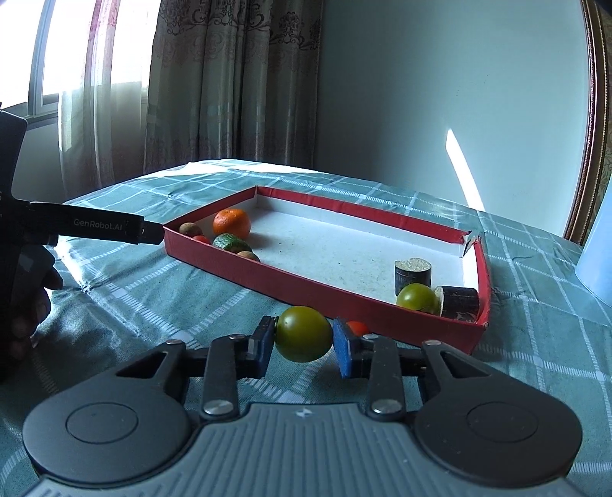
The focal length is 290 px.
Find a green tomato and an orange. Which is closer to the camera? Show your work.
Green tomato: at (305, 337), depth: about 13.4 cm
Orange: at (232, 221), depth: about 30.8 cm
Comparison: 13.4 < 30.8
Closer to the camera: green tomato
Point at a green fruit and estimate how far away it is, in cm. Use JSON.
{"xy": [417, 296], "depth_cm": 20.5}
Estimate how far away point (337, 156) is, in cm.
132.7
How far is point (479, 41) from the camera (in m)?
0.70
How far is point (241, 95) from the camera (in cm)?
101.4
